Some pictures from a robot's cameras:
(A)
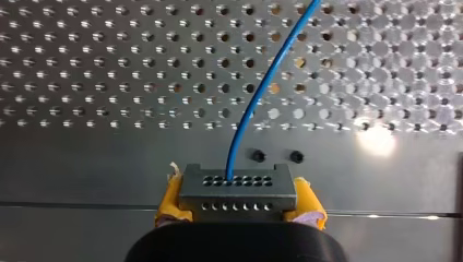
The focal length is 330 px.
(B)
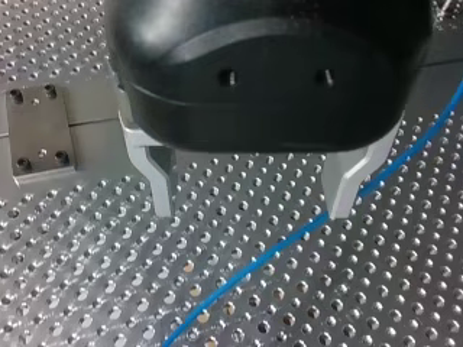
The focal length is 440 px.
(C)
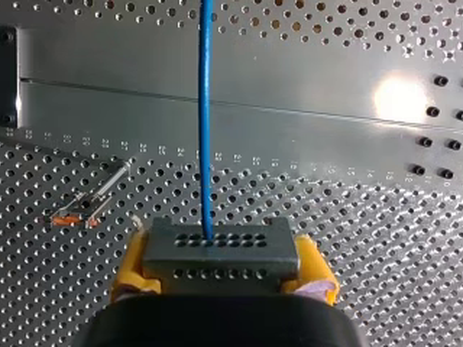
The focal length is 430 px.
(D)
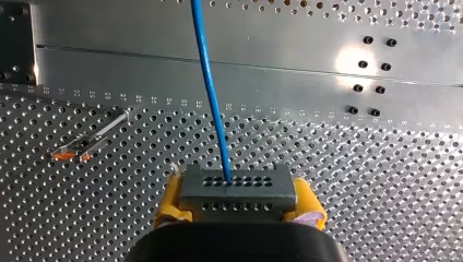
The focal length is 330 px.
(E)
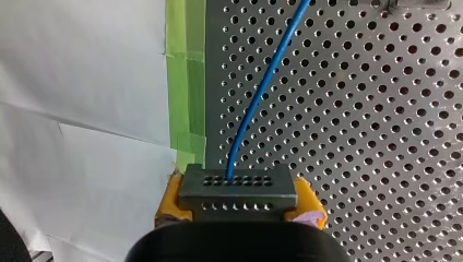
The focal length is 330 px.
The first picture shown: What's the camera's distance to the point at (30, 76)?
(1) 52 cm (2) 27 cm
(2) 27 cm
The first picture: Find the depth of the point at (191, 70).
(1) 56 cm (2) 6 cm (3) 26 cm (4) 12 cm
(3) 26 cm
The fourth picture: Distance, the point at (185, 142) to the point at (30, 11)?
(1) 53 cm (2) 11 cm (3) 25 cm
(3) 25 cm
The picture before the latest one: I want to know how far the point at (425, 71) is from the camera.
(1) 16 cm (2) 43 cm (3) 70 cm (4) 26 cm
(2) 43 cm
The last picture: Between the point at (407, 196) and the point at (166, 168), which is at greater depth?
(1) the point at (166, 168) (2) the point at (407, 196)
(1) the point at (166, 168)
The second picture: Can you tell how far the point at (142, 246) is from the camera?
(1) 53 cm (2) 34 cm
(2) 34 cm
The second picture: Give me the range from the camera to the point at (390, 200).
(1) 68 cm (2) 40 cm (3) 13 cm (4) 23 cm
(2) 40 cm
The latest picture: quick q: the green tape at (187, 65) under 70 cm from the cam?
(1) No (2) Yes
(2) Yes
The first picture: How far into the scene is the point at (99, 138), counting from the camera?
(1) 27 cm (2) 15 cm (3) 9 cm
(1) 27 cm
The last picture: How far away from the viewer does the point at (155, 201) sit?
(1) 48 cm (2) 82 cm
(1) 48 cm
